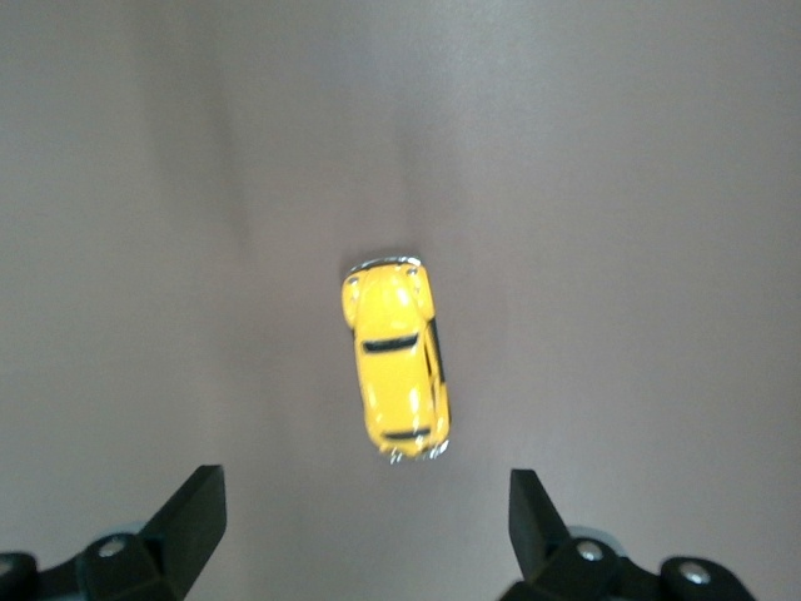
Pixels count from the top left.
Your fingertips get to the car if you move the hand 1 centimetre right, 2 centimetres up and 8 centimetres forward.
